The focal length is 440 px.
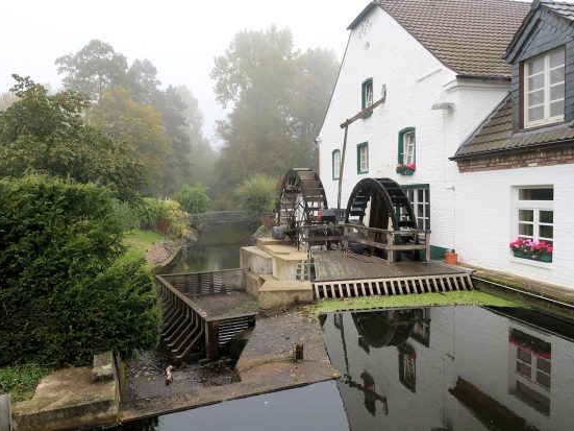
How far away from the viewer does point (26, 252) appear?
532cm

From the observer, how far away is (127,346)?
18.8 feet

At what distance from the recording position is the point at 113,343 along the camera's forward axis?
560 cm

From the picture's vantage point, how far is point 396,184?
12290 mm

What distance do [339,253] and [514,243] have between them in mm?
4992

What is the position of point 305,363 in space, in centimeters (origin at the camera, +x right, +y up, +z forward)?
(25, -195, 584)

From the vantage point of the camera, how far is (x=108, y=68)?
4171 centimetres

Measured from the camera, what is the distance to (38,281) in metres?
5.36

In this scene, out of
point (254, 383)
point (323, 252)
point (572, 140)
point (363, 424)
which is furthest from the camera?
point (323, 252)

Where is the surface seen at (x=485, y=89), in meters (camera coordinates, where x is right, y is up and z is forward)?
(4.91, 3.11, 11.00)

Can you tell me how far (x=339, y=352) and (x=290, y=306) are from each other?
246 cm

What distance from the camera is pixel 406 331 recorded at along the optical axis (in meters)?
7.25

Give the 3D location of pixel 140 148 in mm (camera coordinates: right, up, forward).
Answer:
(-11976, 5431, 35824)

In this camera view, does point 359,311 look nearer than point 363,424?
No

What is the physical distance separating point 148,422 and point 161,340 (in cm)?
604

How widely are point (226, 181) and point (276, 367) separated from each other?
41.1 meters

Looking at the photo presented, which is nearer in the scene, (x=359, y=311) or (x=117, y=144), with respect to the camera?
(x=359, y=311)

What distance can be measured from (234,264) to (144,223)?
8.79m

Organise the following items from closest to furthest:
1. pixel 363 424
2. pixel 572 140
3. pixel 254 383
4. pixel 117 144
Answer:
1. pixel 363 424
2. pixel 254 383
3. pixel 572 140
4. pixel 117 144

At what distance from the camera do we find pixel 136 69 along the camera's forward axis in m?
55.4

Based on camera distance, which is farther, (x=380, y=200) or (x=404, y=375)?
(x=380, y=200)

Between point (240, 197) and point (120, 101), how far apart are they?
42.1 ft

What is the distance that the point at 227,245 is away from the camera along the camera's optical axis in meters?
29.0
